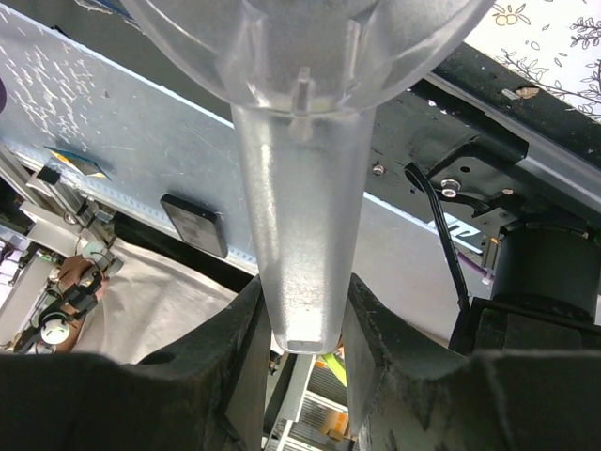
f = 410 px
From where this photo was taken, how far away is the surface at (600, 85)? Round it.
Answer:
19 cm.
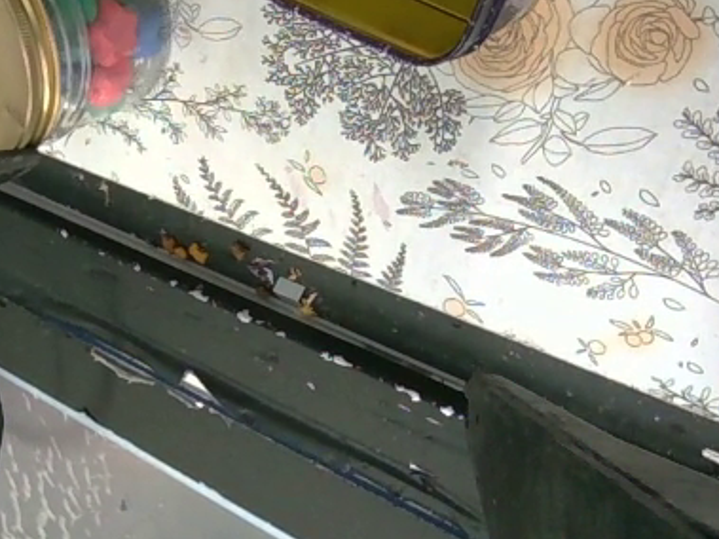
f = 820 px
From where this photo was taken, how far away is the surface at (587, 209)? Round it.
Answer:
28 cm.
